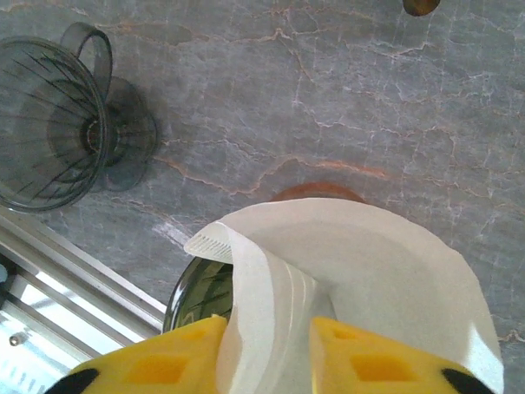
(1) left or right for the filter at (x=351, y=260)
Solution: right
